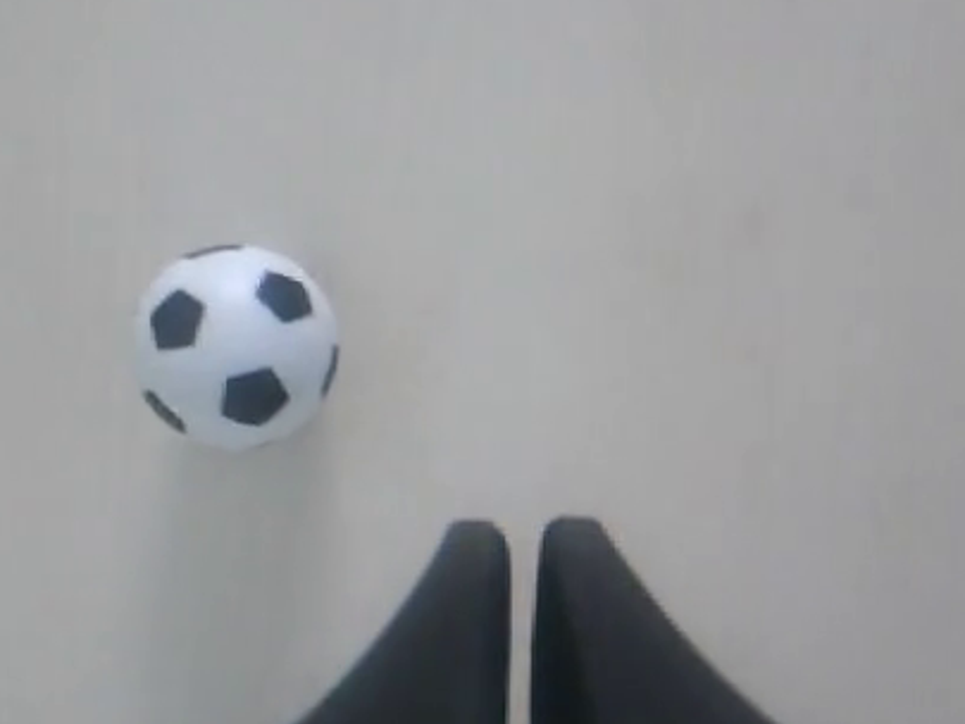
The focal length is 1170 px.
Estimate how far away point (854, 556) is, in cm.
21.3
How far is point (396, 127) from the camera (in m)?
0.21
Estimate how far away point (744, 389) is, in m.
0.21
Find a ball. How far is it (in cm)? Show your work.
Pixel: (237, 353)
Opposite edges: (238, 246), (238, 448)
Size in pixels = 448 - 246 = 202 px
True size ≈ 3.3 cm
Distance = focal length · true size / size in pixels = 1170 · 3.3 / 202 = 19.1 cm
